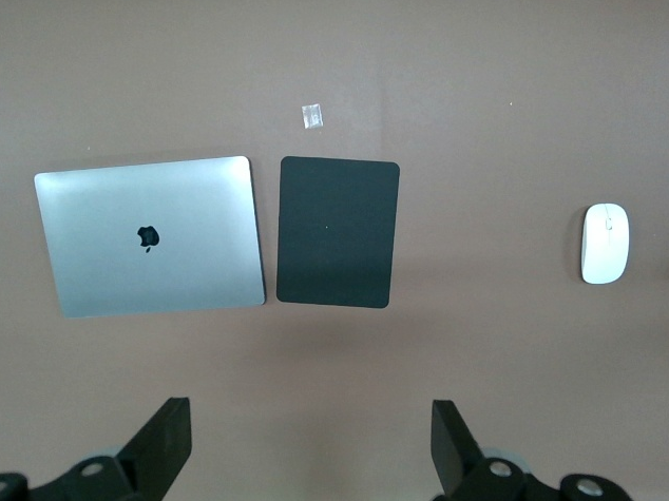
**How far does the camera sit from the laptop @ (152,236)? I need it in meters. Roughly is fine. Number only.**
0.58

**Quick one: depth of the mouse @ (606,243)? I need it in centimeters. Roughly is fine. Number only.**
55

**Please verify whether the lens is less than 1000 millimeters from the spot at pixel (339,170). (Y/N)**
Y

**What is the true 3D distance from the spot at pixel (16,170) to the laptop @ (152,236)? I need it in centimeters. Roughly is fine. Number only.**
21

